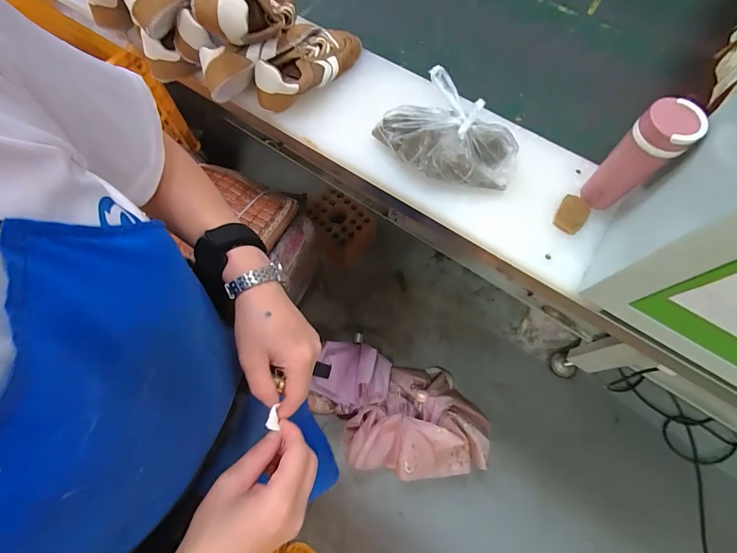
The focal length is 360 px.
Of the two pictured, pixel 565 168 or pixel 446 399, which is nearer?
pixel 565 168

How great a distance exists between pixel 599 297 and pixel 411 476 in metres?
0.748

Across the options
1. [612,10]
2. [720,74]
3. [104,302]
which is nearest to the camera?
[104,302]

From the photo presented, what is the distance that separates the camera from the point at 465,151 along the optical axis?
0.589m

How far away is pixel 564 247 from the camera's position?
0.568m

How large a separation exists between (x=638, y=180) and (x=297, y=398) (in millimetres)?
543

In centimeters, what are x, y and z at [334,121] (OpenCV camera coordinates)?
(-6.0, -27.7, 64.6)

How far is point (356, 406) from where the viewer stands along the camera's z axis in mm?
1132

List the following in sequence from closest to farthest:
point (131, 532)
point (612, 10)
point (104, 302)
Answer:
point (104, 302)
point (131, 532)
point (612, 10)

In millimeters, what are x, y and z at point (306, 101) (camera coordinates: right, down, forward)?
(-111, -312, 647)

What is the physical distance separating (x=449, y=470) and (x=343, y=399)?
0.367 metres

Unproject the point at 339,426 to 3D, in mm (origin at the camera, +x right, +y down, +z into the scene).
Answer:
(-93, 487, 1172)

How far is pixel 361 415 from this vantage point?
1.116 metres

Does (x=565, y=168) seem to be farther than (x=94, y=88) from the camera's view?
Yes

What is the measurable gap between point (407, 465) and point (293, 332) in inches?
34.01

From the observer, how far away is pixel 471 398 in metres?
1.232

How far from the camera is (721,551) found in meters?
1.086

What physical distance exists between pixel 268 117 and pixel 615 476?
58.97 inches

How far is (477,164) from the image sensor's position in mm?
597

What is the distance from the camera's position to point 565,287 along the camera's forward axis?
1.812 ft

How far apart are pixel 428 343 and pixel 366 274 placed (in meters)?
0.336

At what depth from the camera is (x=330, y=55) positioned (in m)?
0.661
